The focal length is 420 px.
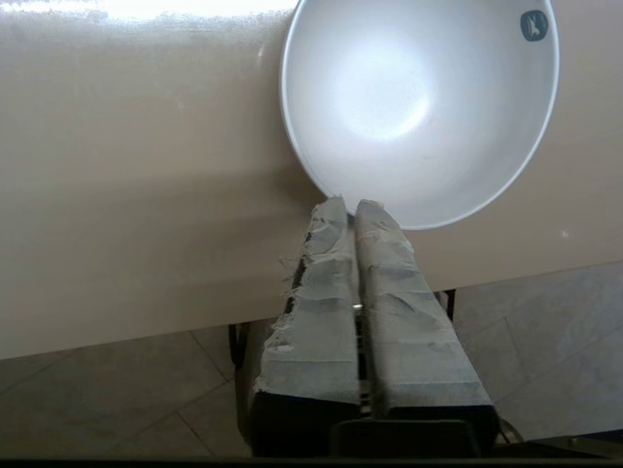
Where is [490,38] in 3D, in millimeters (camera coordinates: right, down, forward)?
(78, -85, 182)

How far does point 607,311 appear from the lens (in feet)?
5.08

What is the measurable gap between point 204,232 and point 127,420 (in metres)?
1.27

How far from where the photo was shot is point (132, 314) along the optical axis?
0.23 m

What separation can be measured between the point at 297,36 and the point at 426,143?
3.35 inches

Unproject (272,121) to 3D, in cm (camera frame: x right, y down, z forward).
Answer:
(-2.0, -5.6, 21.2)

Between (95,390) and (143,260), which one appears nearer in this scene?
(143,260)

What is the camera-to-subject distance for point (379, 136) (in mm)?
208

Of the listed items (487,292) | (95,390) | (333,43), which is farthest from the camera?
(487,292)

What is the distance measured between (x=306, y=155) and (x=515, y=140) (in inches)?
3.61

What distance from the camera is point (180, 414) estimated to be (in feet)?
4.21

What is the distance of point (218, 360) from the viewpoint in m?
1.26

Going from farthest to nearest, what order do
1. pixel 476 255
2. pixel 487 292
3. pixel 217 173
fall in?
pixel 487 292
pixel 476 255
pixel 217 173

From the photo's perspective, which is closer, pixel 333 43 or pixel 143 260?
pixel 333 43

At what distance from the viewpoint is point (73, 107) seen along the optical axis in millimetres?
191

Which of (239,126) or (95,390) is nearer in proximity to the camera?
(239,126)

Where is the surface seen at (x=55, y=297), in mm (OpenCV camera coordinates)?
(-130, 32, 214)

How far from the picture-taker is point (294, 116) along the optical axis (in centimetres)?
16.9

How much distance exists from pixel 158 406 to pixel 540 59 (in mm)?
1357

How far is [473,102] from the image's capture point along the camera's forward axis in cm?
19.6

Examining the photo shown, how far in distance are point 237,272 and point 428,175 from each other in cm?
11.2

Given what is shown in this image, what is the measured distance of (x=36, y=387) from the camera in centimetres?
116.1

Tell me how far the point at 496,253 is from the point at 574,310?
4.983ft
